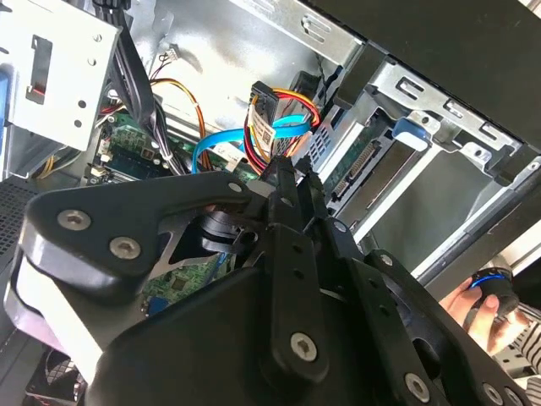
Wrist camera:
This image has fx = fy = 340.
range the surface at (360,306) to the black connector at (265,114):
12 centimetres.
sensor-to-black connector at (265,114) distance:
17 centimetres.
the surface at (185,329) camera distance:
6 centimetres.
the surface at (360,306) depth:
8 centimetres.
distant one of the surface at (406,209), the surface at (341,17):
The surface at (406,209).
distance from camera to the surface at (250,58):
29 centimetres.
